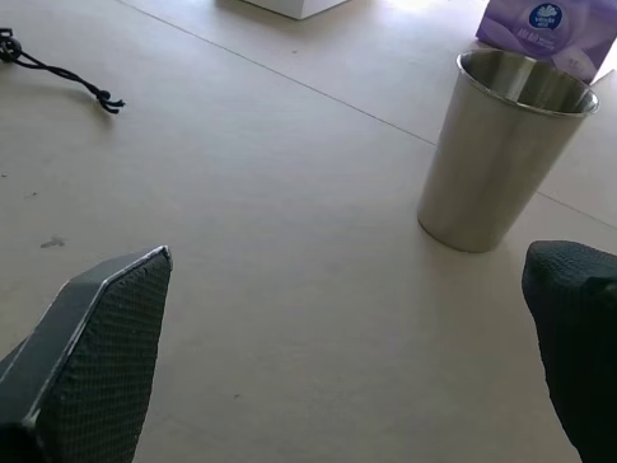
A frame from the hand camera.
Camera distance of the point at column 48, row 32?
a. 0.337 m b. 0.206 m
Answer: a
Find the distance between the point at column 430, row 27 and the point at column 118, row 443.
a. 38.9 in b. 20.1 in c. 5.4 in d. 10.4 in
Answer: b
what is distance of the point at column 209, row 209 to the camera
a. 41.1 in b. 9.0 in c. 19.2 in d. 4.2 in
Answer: b
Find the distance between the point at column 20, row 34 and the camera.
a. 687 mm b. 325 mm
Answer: b
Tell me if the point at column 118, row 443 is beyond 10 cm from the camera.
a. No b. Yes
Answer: a
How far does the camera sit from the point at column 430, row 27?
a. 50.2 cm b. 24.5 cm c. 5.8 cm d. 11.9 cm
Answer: a
